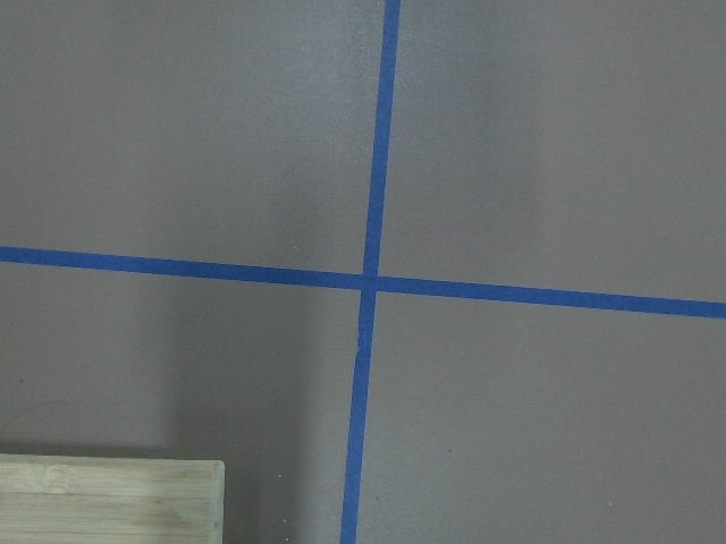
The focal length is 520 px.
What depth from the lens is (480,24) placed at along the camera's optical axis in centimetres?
34.9

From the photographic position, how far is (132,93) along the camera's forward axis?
0.347m

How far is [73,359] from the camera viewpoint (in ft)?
1.114

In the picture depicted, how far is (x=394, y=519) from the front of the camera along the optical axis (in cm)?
33.5

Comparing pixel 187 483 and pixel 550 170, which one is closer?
pixel 187 483

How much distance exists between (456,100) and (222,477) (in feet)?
0.935

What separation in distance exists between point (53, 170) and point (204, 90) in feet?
0.370

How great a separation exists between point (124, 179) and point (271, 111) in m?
0.107

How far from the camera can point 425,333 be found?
0.341 meters

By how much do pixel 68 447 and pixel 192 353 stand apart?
0.327ft

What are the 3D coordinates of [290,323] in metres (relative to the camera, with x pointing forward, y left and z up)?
(0.341, 0.047, -0.035)

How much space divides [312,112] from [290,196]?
0.189 ft

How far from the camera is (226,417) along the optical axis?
1.109ft

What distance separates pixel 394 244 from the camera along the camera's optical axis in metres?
0.343

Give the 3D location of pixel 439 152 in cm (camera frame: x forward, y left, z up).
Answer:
(34.6, -5.0, 7.8)

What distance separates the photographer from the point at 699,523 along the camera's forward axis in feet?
1.101

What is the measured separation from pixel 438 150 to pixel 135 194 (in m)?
0.202

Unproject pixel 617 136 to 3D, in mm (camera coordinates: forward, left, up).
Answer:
(346, -168, 89)

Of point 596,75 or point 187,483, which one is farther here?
point 596,75

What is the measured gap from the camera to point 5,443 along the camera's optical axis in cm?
33.7
